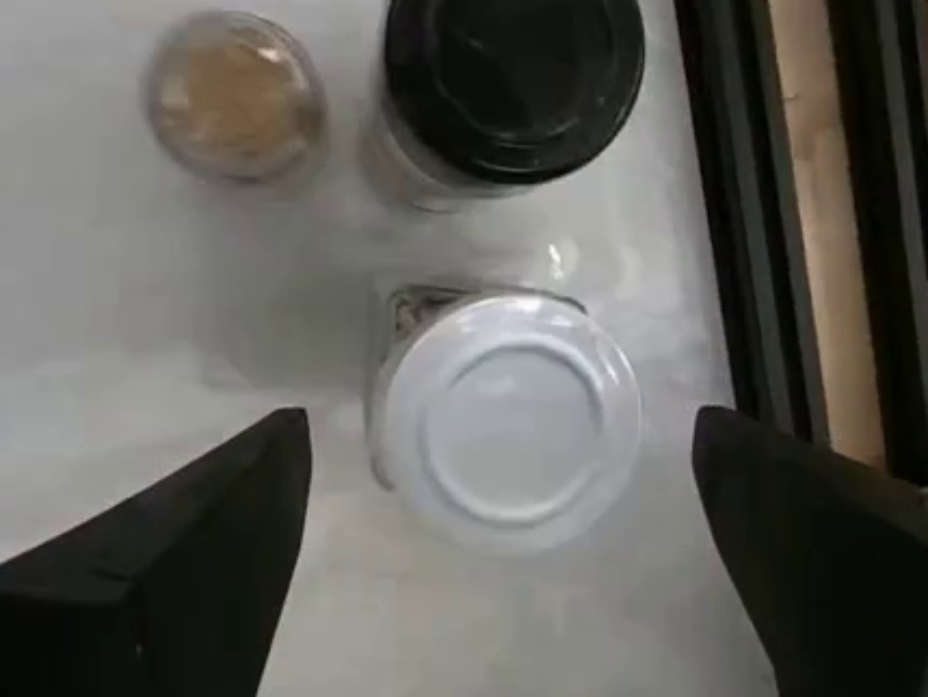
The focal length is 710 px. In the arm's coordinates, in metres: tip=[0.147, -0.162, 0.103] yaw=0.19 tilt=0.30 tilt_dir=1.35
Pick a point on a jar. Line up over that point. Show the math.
Jar: pixel (511, 421)
Spot straight below the gripper: (497, 424)
Offset right in the picture ≈ 0.003 m
Offset up in the picture ≈ -0.001 m
Picture right, in the arm's axes = (cos(yaw), sin(yaw)) = (cos(0.19), sin(0.19)) = (0.982, 0.189)
Picture up, in the arm's axes = (-sin(yaw), cos(yaw)) = (-0.189, 0.982)
Move = offset right × picture right + offset up × picture up = 0.003 × (0.982, 0.189) + (-0.001) × (-0.189, 0.982) = (0.003, 0.000) m
New position = tip + move = (0.147, -0.162) + (0.003, 0.000) = (0.150, -0.162) m
Distance to move = √(0.003² + 0.000²) = 0.003 m
Lined up before moving (within 0.02 m)? 0.003 < 0.02, so yes
